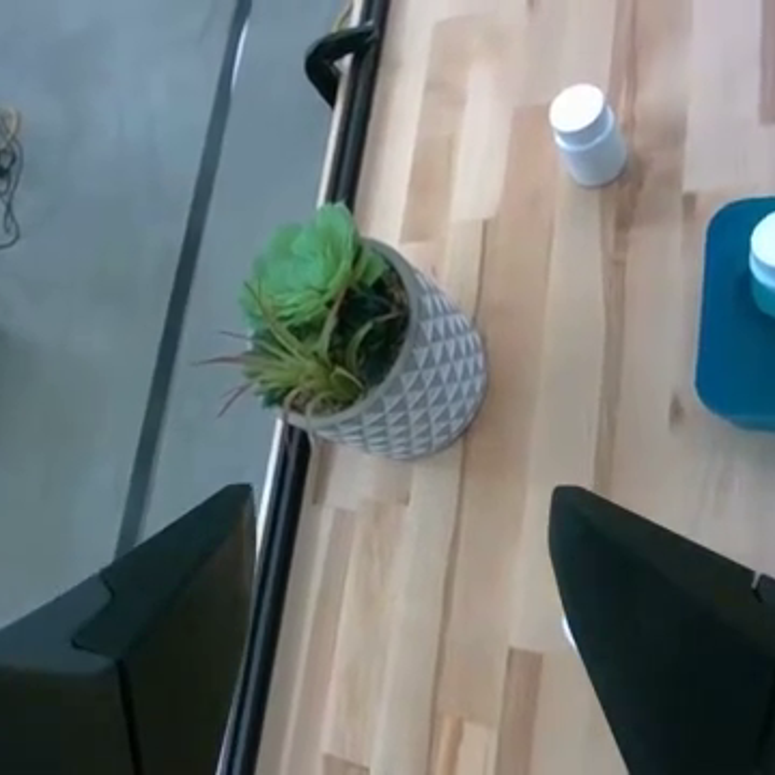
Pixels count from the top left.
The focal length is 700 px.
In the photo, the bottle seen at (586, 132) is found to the right of the gripper.
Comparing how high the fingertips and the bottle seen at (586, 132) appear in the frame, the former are lower.
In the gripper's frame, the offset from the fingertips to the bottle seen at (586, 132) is 152 mm right, 62 mm up and 399 mm forward.
